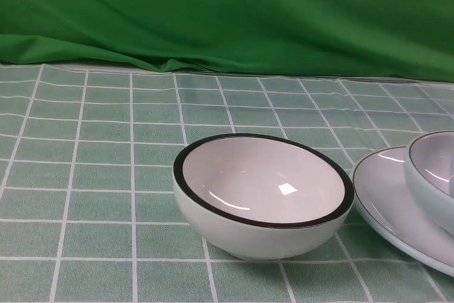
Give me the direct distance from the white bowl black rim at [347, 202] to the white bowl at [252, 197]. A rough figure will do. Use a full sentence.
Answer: The segment joining the white bowl black rim at [347, 202] and the white bowl at [252, 197] has a length of 7 centimetres.
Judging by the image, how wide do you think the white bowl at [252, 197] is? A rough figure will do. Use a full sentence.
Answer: The estimated width of the white bowl at [252, 197] is 11 centimetres.
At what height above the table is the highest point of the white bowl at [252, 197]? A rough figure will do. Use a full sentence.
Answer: The top of the white bowl at [252, 197] is 5 centimetres above the table.
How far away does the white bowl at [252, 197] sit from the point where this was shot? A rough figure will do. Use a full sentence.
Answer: The z-distance from the camera to the white bowl at [252, 197] is 37 centimetres.
